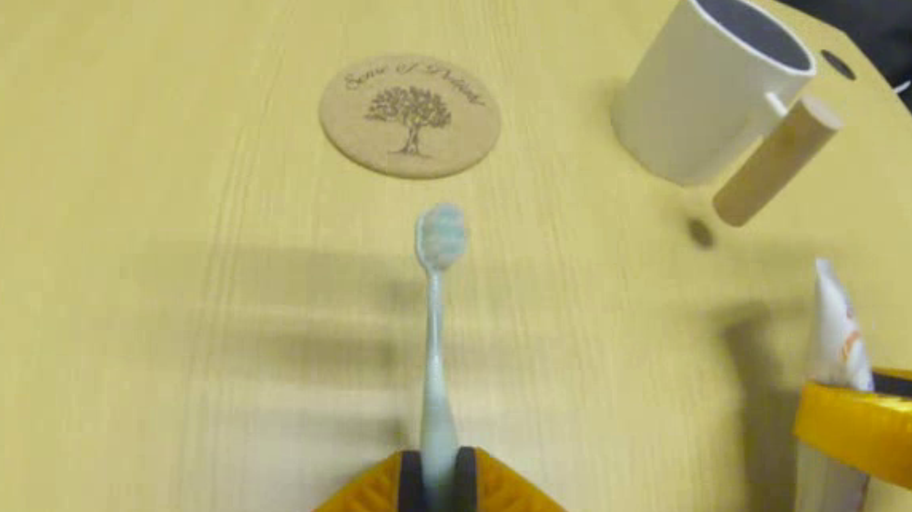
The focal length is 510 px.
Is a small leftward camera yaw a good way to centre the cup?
no
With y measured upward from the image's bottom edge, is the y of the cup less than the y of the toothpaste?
no
